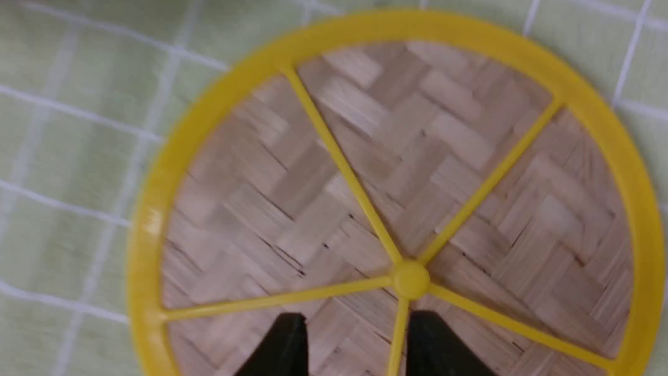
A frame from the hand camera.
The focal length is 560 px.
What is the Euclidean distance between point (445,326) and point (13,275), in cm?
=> About 21.3 cm apart.
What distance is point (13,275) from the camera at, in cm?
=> That's 24.5 cm.
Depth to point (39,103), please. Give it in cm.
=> It's roughly 25.4 cm from the lens.
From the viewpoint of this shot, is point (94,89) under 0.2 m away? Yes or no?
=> no
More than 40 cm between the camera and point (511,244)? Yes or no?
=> no
